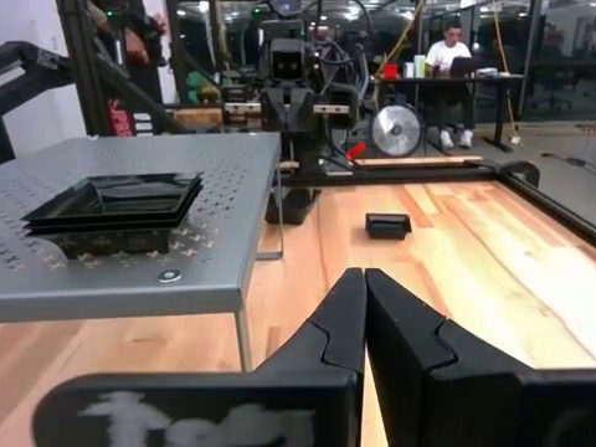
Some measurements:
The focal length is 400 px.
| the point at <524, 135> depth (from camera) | 180 in. |
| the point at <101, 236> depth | 7 in. |
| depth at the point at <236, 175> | 12 in. |
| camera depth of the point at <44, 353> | 15 in. |
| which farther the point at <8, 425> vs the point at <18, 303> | The point at <8, 425>. |
